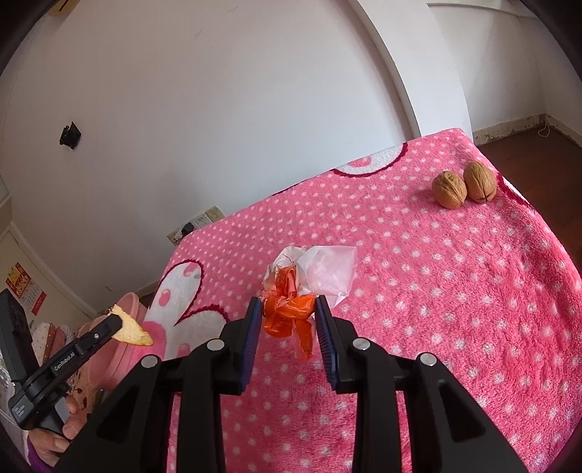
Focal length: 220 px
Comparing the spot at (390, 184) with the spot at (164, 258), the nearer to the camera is the spot at (390, 184).
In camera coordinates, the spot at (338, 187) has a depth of 26.5 cm.
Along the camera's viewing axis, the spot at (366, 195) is 23.3 cm out.
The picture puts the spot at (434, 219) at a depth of 16.4 cm.
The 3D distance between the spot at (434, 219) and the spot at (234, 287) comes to 21.7 cm.
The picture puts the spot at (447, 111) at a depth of 57.7 cm.
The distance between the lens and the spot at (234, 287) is 24.8 cm.
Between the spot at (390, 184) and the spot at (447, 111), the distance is 75.1 cm.
